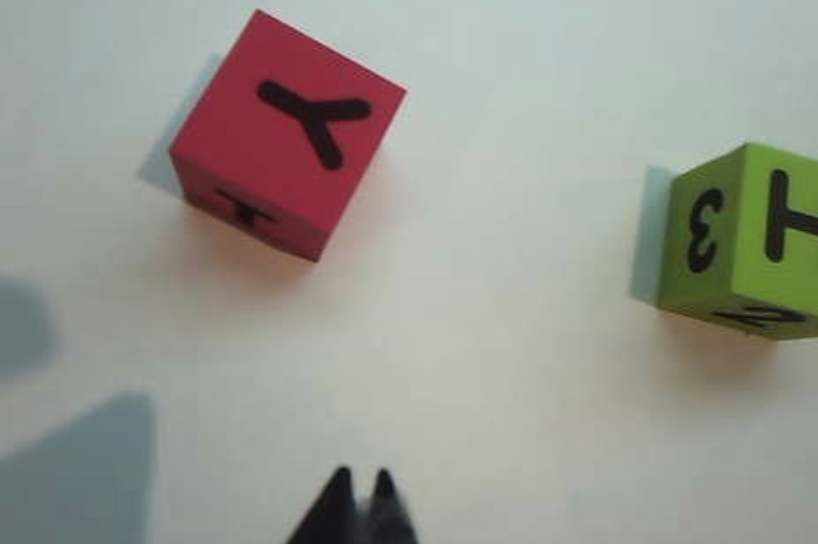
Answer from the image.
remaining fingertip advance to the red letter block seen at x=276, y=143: 14 cm
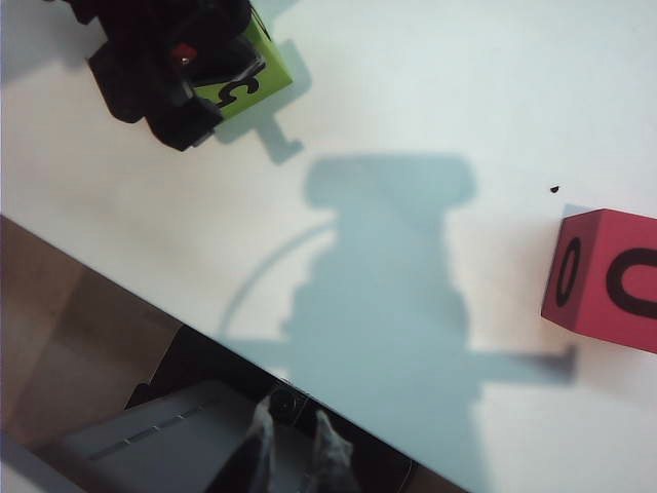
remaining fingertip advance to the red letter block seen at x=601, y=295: 8 cm
